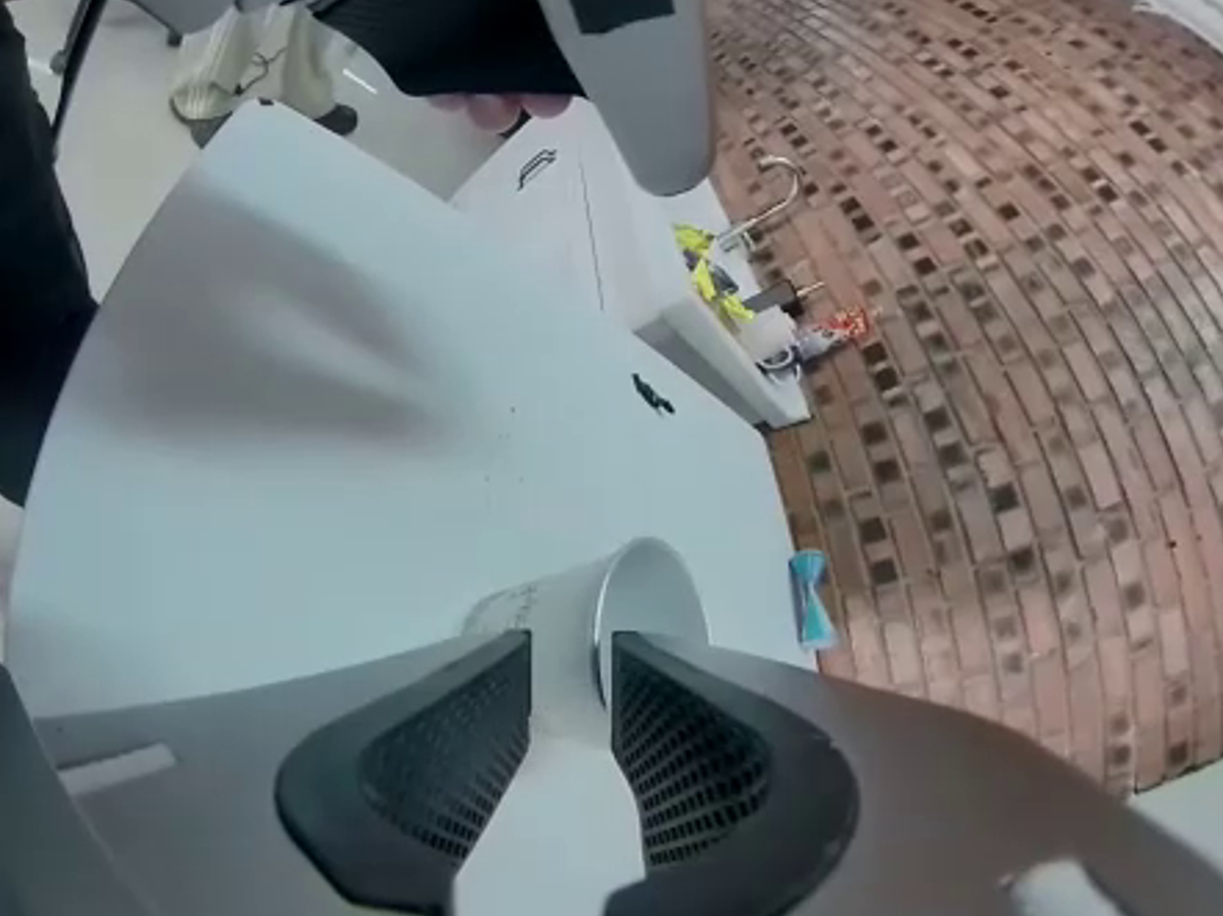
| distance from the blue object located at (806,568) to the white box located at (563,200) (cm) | 79 |
